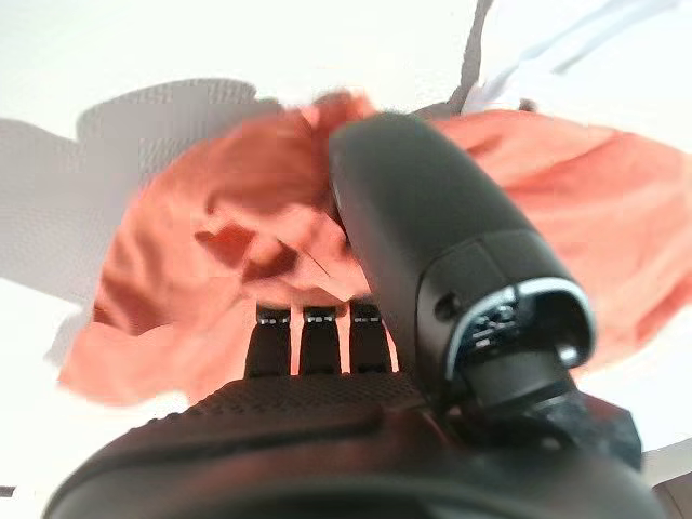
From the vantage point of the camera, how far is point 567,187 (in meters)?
0.144

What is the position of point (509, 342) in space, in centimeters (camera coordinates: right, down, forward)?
(2.9, 1.5, 5.6)

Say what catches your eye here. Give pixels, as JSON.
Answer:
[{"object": "orange cloth", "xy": [196, 249]}]

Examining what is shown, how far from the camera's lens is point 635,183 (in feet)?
0.494

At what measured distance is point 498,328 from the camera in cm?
5.5

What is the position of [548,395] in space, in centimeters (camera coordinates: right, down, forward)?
(3.2, 2.2, 5.2)

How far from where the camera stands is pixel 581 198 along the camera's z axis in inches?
5.70

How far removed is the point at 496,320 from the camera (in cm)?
5.5

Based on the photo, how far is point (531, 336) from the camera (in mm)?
56

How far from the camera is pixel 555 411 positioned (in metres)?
0.050

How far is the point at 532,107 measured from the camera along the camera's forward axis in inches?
5.37
